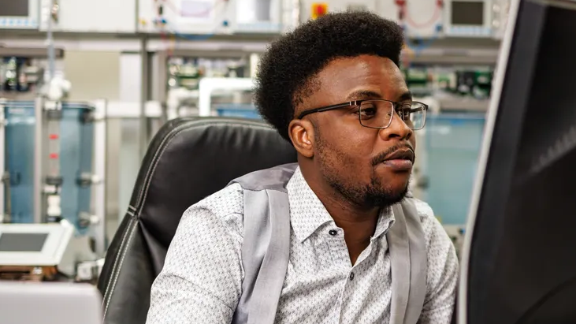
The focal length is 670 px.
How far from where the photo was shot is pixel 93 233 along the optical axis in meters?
3.53

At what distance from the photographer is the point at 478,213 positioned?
1.59 ft

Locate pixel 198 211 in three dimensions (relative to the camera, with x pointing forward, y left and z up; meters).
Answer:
(1.04, 0.14, -0.08)

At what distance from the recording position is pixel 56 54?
12.4 ft

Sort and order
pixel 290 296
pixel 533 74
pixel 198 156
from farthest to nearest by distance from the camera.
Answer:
pixel 198 156 → pixel 290 296 → pixel 533 74

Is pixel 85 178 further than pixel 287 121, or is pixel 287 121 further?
pixel 85 178

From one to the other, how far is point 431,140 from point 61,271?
205 cm

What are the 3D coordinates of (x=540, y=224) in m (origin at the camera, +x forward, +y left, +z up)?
(0.49, -0.19, -0.05)

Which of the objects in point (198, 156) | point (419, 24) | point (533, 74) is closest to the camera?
point (533, 74)

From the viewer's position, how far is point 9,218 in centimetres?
336

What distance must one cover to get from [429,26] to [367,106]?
2652 millimetres

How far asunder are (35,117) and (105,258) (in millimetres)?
2221

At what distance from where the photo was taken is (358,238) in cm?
112

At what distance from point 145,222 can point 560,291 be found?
0.87m

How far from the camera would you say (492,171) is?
0.48 metres

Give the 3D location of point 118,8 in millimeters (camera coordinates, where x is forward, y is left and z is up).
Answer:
(3583, 863, 785)

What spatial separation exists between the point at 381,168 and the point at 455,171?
2.82 m

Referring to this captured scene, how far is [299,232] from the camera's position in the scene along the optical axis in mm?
1060

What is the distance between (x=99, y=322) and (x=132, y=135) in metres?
3.44

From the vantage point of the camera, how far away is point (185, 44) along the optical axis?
12.2 ft

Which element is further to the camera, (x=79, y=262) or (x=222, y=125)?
(x=79, y=262)

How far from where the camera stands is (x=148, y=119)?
3750mm

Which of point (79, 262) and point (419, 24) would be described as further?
point (419, 24)
